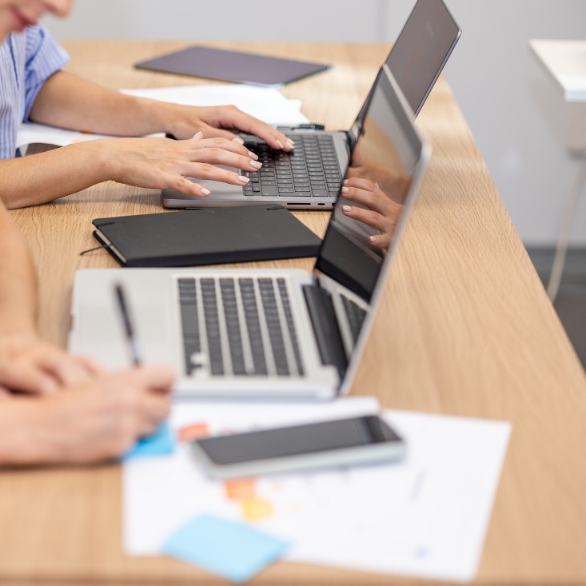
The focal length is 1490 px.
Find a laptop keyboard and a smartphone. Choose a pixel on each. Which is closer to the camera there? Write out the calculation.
Laptop keyboard: pixel (237, 326), depth: about 121.6 cm
Smartphone: pixel (300, 447), depth: about 107.5 cm
Comparison: 107.5 < 121.6
Closer to the camera: smartphone
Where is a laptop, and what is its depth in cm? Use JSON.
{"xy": [267, 303], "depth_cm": 125.7}
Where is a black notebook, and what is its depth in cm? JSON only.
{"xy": [206, 236], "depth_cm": 140.6}
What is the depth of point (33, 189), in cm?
153.5
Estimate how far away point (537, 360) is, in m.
1.225
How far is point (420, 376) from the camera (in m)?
1.199
